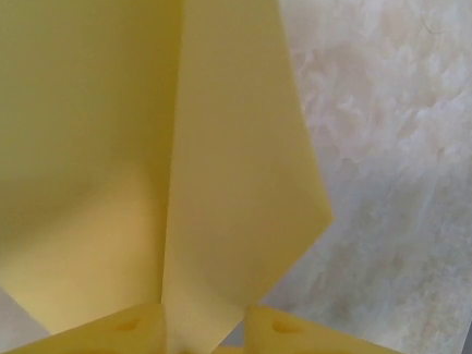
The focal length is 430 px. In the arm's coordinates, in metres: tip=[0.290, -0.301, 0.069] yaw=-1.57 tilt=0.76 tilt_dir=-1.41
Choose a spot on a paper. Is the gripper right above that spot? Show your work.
Paper: pixel (96, 123)
Going straight down, the gripper lands at: (101, 248)
Gap right in the image ≈ 0.006 m
Gap up in the image ≈ 0.035 m
Image right, in the arm's axes = (cos(yaw), sin(yaw)) = (cos(-1.57), sin(-1.57)) = (0.001, -1.000)
Image up, in the arm's axes = (-sin(yaw), cos(yaw)) = (1.000, 0.001)
Move = gap right × image right + gap up × image up = 0.006 × (0.001, -1.000) + 0.035 × (1.000, 0.001) = (0.035, -0.006) m
Target = tip + move = (0.290, -0.301) + (0.035, -0.006) = (0.325, -0.307) m
Length of the move = √(0.035² + (-0.006)²) = 0.036 m
Lined up (within 0.02 m)? 0.036 ≥ 0.02, so no
